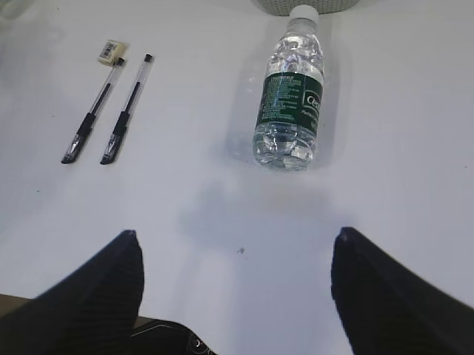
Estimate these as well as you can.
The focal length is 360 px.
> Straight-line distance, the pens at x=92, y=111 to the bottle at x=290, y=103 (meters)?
about 0.255 m
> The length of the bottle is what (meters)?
about 0.163 m
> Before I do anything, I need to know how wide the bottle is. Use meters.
about 0.058 m
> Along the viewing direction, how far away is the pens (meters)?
about 0.451 m
